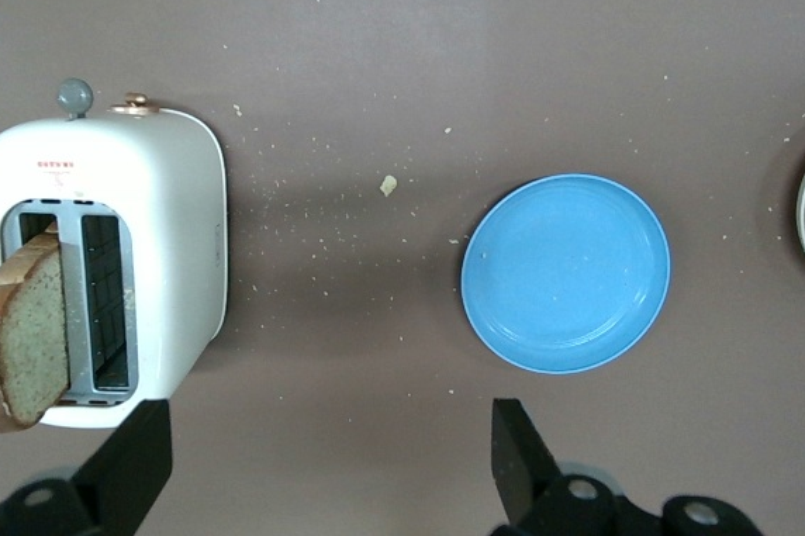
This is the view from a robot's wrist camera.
[request] Question for the scene: gripper goes 80 cm ahead in its facing direction — is the blue plate at <565, 273> still beyond it? Write 1 for yes and 0 for no.
[reply] 0
[request] Point to the white toaster.
[reply] <173, 227>
